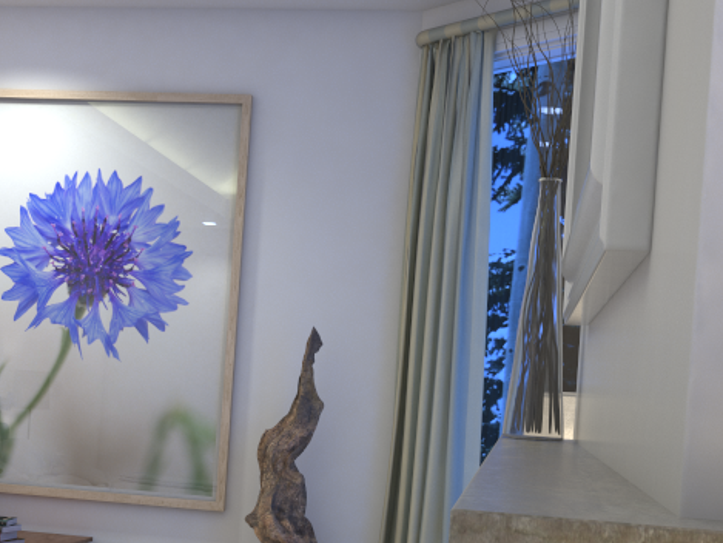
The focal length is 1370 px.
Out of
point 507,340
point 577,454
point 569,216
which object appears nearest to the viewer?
point 577,454

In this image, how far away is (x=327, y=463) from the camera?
4.71 meters

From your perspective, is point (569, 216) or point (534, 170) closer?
point (569, 216)

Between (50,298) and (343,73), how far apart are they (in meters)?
1.31

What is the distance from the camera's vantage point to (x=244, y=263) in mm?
4810

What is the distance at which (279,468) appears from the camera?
4.50 meters

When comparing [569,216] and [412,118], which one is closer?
[569,216]

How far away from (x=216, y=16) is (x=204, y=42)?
4.0 inches

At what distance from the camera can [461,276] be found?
441 centimetres

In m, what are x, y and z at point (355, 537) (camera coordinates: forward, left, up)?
(4.67, 0.02, -0.92)

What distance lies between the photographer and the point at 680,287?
2.29 feet

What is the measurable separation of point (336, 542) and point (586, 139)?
3.23 metres

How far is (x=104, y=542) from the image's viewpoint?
4770 mm

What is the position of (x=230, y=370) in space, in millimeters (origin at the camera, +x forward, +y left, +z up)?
(4746, 458, -347)

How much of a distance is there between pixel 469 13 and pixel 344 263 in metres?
0.92

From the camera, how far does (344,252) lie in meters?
4.77

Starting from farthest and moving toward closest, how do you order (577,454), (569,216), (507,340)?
(507,340), (569,216), (577,454)

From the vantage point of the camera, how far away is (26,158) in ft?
16.2

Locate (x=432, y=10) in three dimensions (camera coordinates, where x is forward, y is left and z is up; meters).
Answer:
(4.78, -0.24, 0.88)

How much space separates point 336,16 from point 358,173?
0.55m

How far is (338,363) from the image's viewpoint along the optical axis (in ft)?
15.5

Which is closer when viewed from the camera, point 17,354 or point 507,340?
point 507,340

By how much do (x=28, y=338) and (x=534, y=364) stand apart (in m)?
3.38
